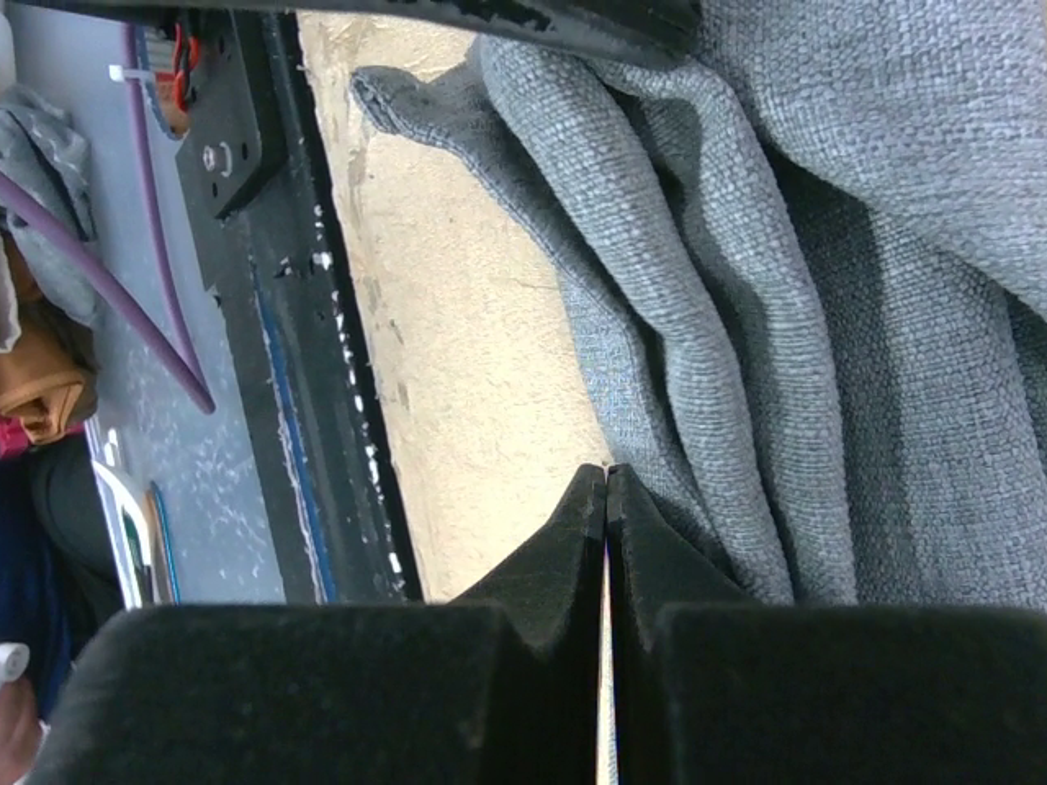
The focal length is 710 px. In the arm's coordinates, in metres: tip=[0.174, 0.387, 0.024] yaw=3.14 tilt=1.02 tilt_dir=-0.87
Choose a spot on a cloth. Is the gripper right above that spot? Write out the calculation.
Cloth: pixel (790, 200)
Where the gripper would land: (637, 468)
Error right in the picture ≈ 0.044 m
Error up in the picture ≈ 0.054 m
Picture right, in the arm's axes = (cos(yaw), sin(yaw)) = (cos(3.14), sin(3.14)) = (-1.000, 0.002)
Picture up, in the arm's axes = (-sin(yaw), cos(yaw)) = (-0.002, -1.000)
Move = error right × picture right + error up × picture up = 0.044 × (-1.000, 0.002) + 0.054 × (-0.002, -1.000) = (-0.044, -0.054) m
New position = tip + move = (0.174, 0.387) + (-0.044, -0.054) = (0.130, 0.333) m
Length of the move = √((-0.044)² + (-0.054)²) = 0.070 m
Lined up (within 0.02 m)? 0.070 ≥ 0.02, so no
